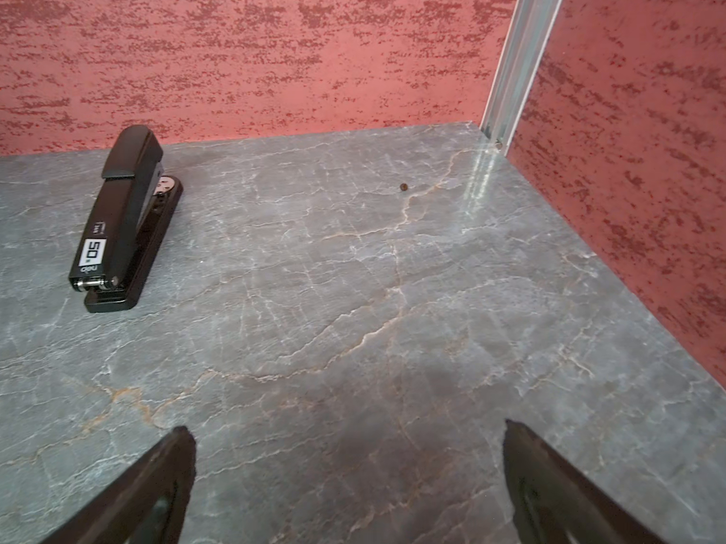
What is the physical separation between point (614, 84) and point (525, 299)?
0.225 m

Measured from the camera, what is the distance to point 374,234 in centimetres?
28.7

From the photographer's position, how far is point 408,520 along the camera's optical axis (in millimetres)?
157

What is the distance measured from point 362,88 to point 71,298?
36.1 cm

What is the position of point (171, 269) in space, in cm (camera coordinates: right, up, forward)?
(-15.3, 0.2, 24.7)

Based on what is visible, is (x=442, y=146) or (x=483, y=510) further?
(x=442, y=146)

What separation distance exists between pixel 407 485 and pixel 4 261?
1.126ft

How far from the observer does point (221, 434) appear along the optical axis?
0.575 feet

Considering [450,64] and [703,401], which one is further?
[450,64]

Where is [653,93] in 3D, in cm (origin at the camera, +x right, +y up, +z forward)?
(24.2, 14.0, 28.0)

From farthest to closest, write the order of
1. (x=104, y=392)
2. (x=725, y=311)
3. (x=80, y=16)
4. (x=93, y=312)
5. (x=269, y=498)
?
(x=80, y=16)
(x=725, y=311)
(x=93, y=312)
(x=104, y=392)
(x=269, y=498)

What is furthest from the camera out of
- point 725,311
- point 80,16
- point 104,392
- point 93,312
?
point 80,16

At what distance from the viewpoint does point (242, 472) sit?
0.540 feet

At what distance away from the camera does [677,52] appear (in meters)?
0.260

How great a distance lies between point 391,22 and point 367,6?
0.032 metres

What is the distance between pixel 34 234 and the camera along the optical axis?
0.864 ft

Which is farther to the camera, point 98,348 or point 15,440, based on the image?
point 98,348

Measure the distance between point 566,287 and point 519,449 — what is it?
202 millimetres

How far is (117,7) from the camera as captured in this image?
0.293 m

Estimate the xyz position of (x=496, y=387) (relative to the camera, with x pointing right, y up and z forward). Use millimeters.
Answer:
(80, -64, 202)

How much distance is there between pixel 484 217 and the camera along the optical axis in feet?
1.007

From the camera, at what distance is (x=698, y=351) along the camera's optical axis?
27.5 cm

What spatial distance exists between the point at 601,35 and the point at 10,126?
633 millimetres
